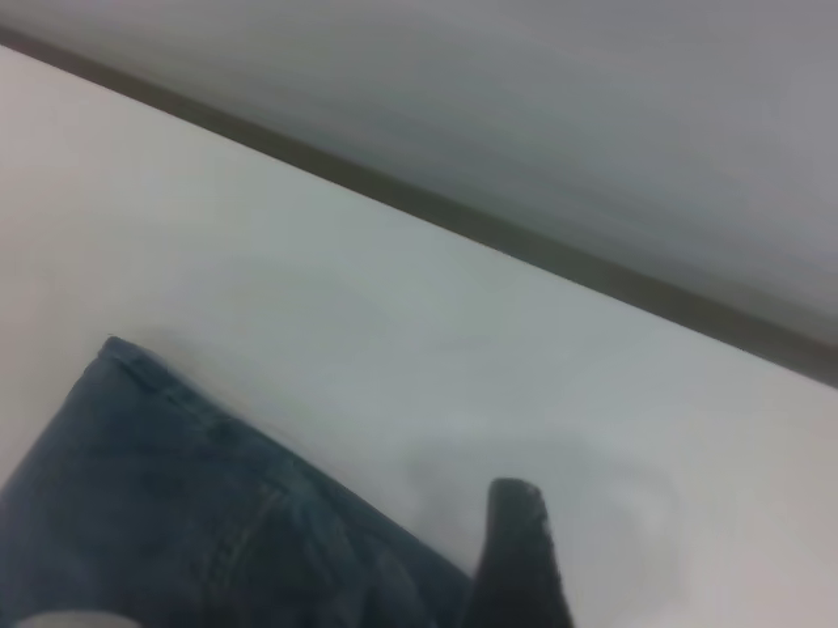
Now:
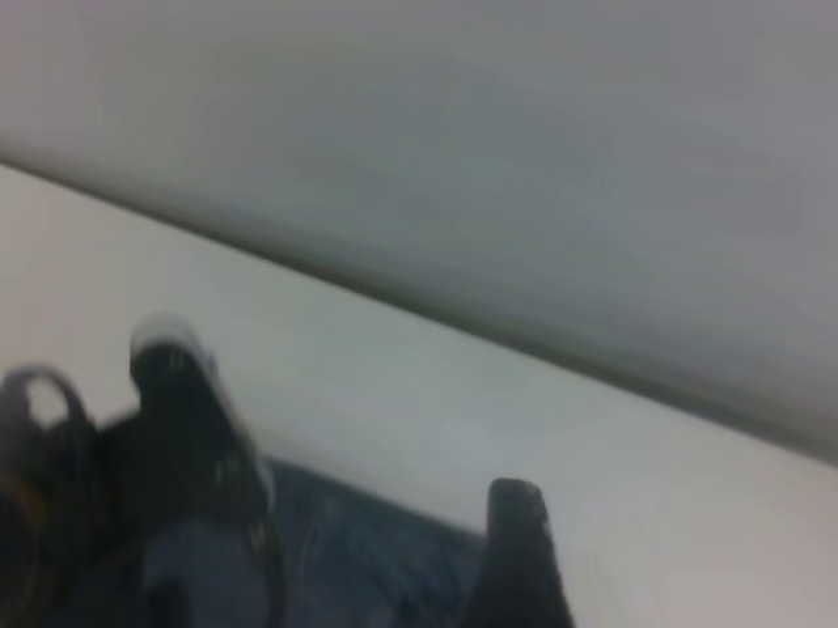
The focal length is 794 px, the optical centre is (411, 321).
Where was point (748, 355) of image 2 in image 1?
out of view
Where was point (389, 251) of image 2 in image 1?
[347, 95]
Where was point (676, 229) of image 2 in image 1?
[792, 79]
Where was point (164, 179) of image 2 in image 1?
out of view
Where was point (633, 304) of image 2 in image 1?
[692, 186]
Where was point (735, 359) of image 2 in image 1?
[818, 265]
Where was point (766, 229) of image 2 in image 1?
out of view
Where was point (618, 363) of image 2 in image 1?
[653, 261]
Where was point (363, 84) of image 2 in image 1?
out of view
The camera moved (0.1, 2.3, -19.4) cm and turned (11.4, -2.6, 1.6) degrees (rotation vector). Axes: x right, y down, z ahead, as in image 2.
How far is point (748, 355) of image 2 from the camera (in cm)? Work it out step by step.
Same point in image 1: out of view, so can't triangulate
Depth ~ 66.3 cm
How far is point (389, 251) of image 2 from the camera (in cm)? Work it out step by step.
Same point in image 1: (347, 95)
Lens distortion: small
Corrected for the turn = (347, 95) rotated by (-11.4, 2.6, -1.6) degrees = (381, 260)
Parallax in y = 260 - 251 = 9 px, too small to triangulate
Depth ~ 72.2 cm
